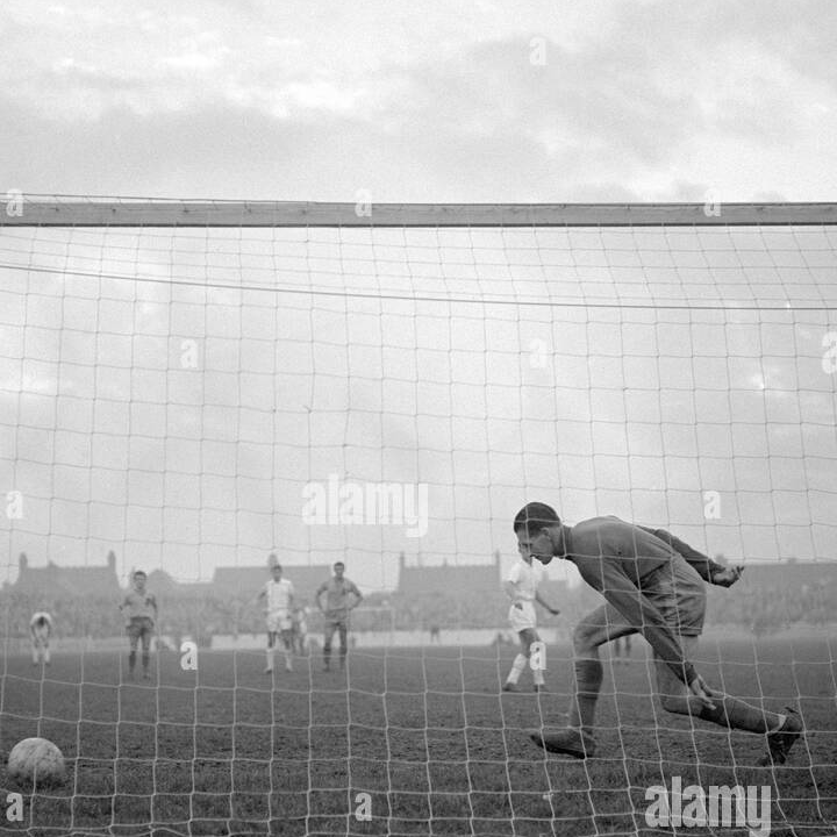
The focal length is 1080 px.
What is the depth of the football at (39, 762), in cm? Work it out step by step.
Edge pixels: (6, 763), (65, 763)
Actual size ≈ 35.6 cm
Size in pixels = 65 − 6 = 59 px
Distance from the camera = focal length × actual size ÷ size in pixels = 1080 × 35.6 ÷ 59 = 651.7 cm
